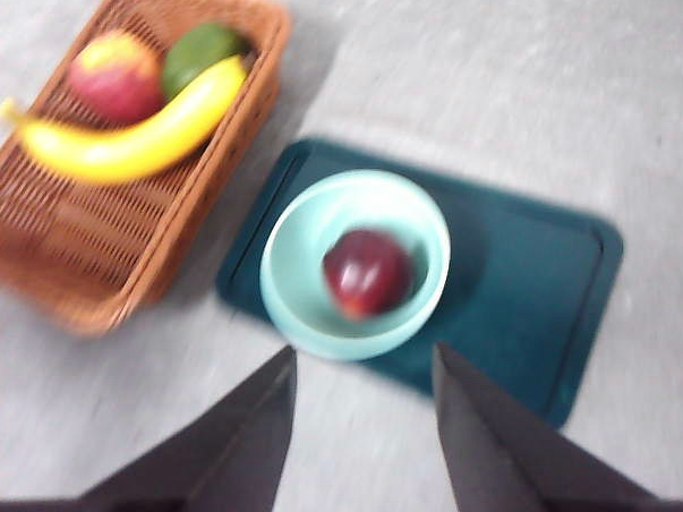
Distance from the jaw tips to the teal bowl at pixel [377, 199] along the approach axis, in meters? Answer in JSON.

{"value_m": 0.239}

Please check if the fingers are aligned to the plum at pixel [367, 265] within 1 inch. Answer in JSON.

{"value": false}

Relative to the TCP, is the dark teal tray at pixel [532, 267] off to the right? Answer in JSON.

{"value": true}

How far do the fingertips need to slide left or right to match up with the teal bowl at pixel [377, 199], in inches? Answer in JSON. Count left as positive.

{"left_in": -0.4}

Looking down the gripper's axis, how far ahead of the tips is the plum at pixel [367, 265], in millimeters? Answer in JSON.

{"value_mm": 186}

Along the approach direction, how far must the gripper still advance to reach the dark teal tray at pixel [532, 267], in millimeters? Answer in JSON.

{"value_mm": 214}

